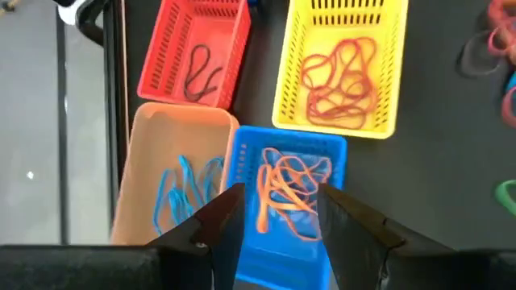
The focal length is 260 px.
Say whether the red basket seen at (193, 52) is less than 140 millimetres from the pincer tips. Reply YES or NO.
Answer:
NO
The tan basket seen at (168, 174) is on the left or the right of the end effector?
Answer:
left
Gripper needs to go left or right to reach the yellow basket seen at (343, 65)?
Answer:
right
The tan basket seen at (168, 174) — depth?
Answer:
356 millimetres
How far is it, along the gripper's heading, from the fingertips to the blue basket seen at (284, 193)?
Answer:
167 millimetres
vertical distance from gripper axis to the yellow basket seen at (343, 65) (gripper frame)?
Answer:
42 millimetres up
Robot, how far forward along the approach axis is the yellow basket seen at (343, 65) from your fingertips?
Answer:
224 millimetres
